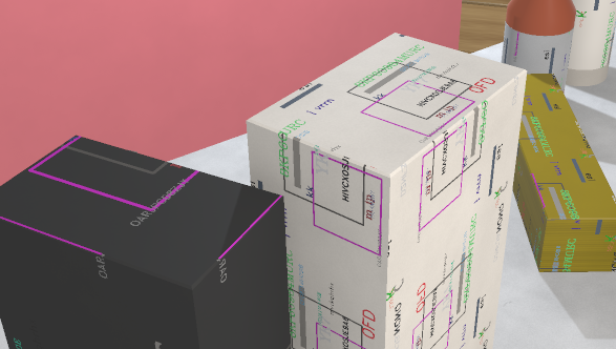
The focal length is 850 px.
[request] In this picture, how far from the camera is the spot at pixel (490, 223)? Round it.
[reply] 37 centimeters
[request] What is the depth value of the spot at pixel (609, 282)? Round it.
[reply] 50 centimeters
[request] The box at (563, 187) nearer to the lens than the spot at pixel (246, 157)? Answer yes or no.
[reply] yes
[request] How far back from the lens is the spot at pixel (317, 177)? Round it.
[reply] 30 centimeters
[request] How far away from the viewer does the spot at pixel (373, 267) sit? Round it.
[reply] 31 centimeters
